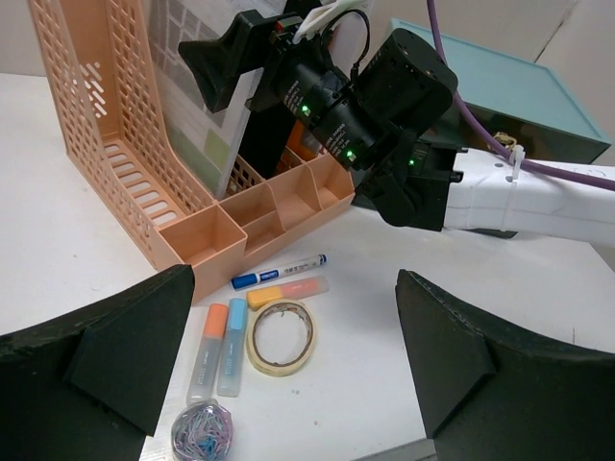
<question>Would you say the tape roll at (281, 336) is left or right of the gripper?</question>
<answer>left</answer>
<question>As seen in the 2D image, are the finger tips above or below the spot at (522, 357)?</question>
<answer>above</answer>
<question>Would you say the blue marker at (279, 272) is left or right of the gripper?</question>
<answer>left</answer>
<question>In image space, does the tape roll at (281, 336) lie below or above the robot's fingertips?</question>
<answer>below</answer>
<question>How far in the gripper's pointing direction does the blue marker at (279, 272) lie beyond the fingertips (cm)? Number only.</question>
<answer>20.9</answer>
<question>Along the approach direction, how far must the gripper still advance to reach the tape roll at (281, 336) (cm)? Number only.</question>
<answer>12.0</answer>
